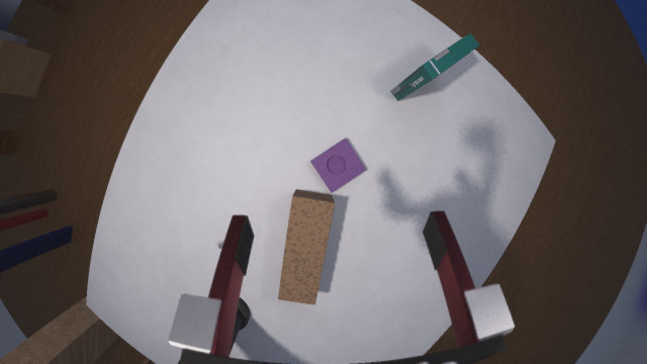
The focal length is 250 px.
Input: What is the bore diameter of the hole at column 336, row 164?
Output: 3.2 cm
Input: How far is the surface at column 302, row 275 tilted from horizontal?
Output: 0 deg
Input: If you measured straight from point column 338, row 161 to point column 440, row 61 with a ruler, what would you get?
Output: 22.4 cm
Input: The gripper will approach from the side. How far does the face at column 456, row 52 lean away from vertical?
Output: 90 deg
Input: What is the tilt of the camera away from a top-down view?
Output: 6 deg
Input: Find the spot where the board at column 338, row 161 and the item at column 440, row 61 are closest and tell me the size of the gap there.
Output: 11.8 cm
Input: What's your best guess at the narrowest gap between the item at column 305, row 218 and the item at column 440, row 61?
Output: 20.3 cm
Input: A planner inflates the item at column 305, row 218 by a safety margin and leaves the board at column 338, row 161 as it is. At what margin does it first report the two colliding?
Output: 0.5 cm
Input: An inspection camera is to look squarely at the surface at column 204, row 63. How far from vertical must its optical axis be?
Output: 0 deg
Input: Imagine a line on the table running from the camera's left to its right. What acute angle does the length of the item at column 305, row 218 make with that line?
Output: 80 deg
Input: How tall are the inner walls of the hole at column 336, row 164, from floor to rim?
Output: 0.6 cm
